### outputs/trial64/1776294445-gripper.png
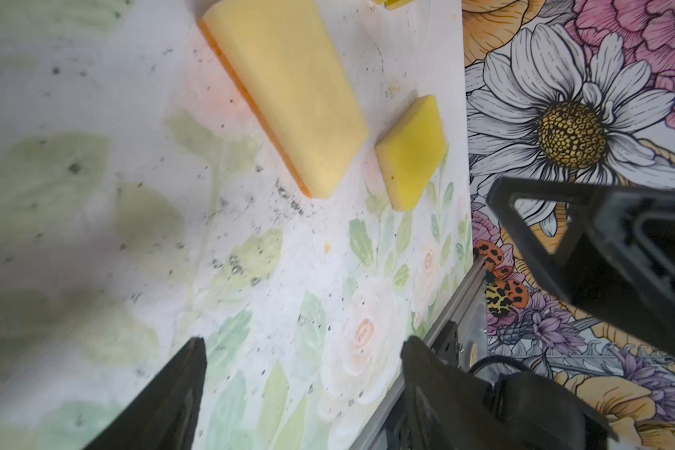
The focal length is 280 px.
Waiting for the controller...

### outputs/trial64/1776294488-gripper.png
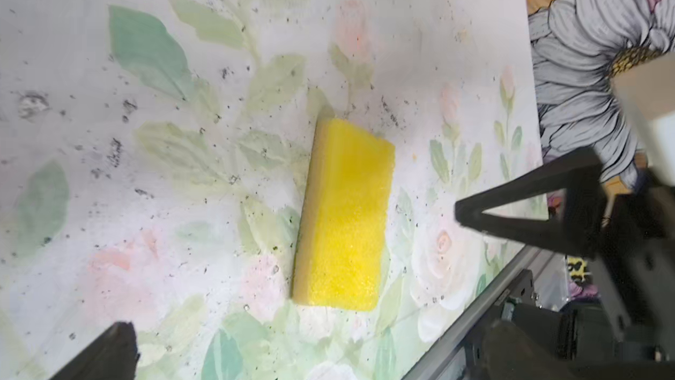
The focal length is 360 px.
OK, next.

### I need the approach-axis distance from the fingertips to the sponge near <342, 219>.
about 13.5 centimetres

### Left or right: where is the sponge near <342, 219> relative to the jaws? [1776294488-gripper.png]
right

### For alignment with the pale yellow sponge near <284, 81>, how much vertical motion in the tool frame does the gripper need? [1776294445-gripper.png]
up: 7.1 centimetres

